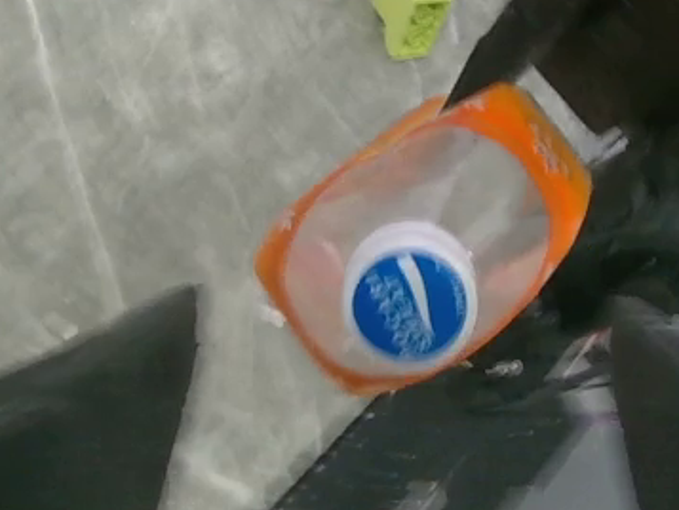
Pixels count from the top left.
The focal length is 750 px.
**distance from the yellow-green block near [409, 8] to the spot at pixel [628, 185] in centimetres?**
28

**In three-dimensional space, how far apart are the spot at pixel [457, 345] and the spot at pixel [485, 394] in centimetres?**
32

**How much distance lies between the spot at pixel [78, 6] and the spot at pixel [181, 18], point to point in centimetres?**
5

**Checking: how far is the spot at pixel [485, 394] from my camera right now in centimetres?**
47

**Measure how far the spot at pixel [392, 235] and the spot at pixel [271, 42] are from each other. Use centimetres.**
33

